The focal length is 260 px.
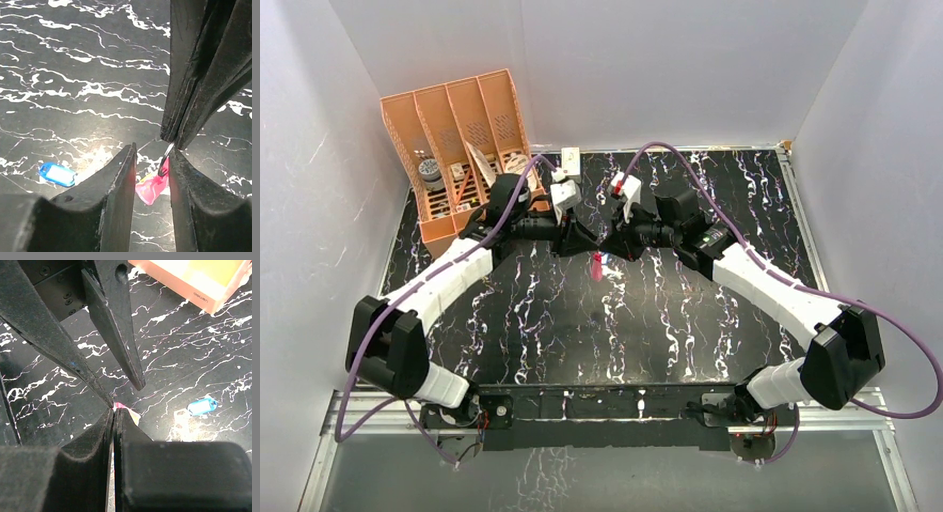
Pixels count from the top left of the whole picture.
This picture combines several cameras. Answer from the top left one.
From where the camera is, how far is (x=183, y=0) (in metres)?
0.10

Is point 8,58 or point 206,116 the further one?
point 8,58

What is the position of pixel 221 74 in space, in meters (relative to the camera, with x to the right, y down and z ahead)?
(0.040, -0.022, 0.104)

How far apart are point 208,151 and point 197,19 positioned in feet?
0.99

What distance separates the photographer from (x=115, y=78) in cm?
41.0

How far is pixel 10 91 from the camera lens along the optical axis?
1.274 ft

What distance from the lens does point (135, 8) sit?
0.47 m

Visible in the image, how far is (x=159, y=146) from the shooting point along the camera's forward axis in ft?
1.22

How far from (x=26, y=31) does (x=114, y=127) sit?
0.722 ft

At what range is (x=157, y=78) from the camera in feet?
1.37

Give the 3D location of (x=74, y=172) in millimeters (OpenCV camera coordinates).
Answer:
(-67, 60, 346)

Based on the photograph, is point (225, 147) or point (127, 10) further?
point (127, 10)

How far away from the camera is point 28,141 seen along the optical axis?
1.186ft

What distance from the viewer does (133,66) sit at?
0.42m

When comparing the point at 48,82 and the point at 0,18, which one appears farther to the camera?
the point at 0,18

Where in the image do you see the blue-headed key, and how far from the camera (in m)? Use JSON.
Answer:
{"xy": [57, 173], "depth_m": 0.343}

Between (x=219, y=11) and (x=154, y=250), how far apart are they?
29.4cm

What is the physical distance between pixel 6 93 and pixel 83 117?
0.12 meters
